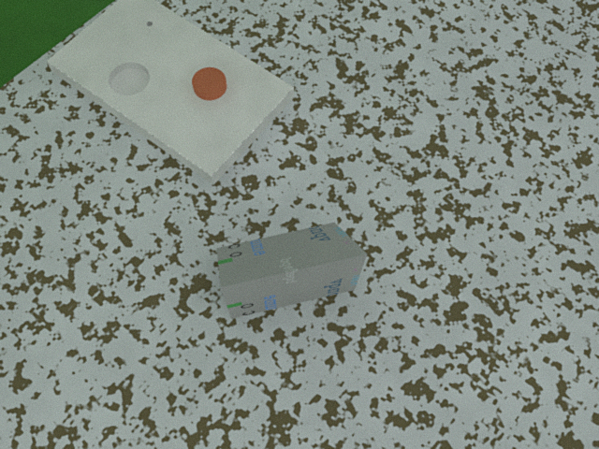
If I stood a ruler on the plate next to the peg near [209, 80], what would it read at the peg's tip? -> around 8 millimetres
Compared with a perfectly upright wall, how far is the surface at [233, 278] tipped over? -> around 37°
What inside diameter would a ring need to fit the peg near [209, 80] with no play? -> around 29 millimetres
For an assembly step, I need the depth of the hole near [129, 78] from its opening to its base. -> around 8 millimetres
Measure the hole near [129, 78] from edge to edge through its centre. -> around 35 millimetres
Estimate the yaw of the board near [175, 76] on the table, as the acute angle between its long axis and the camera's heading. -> around 56°
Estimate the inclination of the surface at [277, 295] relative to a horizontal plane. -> around 90°
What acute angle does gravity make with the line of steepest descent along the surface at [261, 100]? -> around 90°
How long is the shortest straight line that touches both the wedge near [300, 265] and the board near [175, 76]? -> around 55 millimetres
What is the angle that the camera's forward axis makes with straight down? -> around 24°
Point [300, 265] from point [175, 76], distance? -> around 225 millimetres
